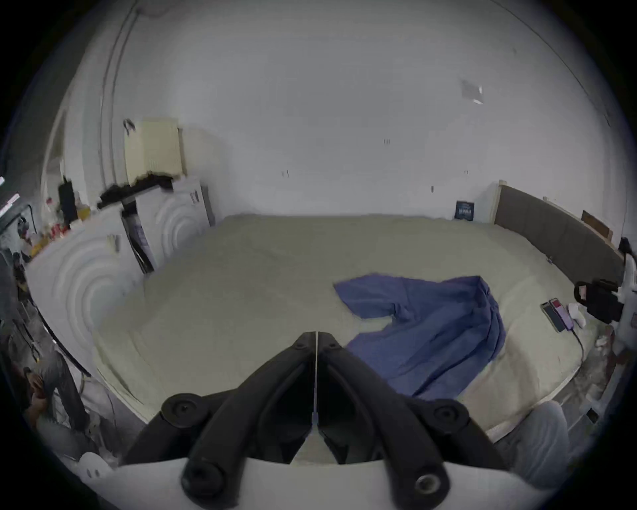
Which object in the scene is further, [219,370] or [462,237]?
[462,237]

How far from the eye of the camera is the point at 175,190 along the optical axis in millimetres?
831

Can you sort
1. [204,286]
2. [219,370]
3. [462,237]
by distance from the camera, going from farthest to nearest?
[462,237], [204,286], [219,370]

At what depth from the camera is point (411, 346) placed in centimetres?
33.5

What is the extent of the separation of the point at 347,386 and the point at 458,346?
39.9cm

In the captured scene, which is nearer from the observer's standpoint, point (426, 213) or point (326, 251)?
point (326, 251)

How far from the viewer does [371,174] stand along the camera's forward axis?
1.07 metres

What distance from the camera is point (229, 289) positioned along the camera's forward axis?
1.706ft

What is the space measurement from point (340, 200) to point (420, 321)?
0.95m

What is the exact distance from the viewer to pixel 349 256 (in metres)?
0.67

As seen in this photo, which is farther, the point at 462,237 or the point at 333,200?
the point at 333,200

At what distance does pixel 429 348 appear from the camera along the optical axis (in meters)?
0.32

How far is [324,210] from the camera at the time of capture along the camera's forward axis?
121.7 cm

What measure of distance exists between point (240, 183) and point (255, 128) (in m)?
0.39

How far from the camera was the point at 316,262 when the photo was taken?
63.6 centimetres

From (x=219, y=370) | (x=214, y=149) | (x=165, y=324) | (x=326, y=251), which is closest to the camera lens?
(x=219, y=370)

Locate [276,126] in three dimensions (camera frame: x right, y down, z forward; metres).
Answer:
(-0.262, -0.806, 0.980)

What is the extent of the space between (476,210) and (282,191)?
1447mm

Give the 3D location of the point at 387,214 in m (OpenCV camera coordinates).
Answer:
(0.427, -0.260, 1.112)

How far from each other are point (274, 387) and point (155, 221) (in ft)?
3.48

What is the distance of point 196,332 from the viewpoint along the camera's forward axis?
0.38m

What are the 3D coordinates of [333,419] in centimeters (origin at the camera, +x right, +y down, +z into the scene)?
(0.8, 8.4, 7.3)

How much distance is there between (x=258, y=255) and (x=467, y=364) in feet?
2.37
